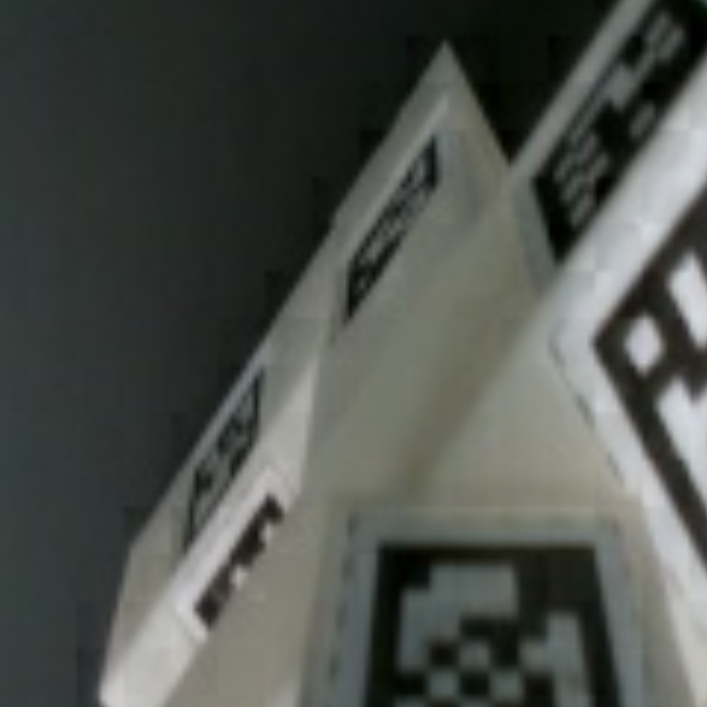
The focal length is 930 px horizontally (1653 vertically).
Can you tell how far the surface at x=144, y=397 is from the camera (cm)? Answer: 19.4 centimeters.
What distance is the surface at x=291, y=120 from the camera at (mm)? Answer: 182 millimeters.
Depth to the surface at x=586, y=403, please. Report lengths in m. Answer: 0.098 meters.
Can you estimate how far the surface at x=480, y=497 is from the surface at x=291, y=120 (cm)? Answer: 9.2 centimeters.
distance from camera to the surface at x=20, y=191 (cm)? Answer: 18.7 centimeters.
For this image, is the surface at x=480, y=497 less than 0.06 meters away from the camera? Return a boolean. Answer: False
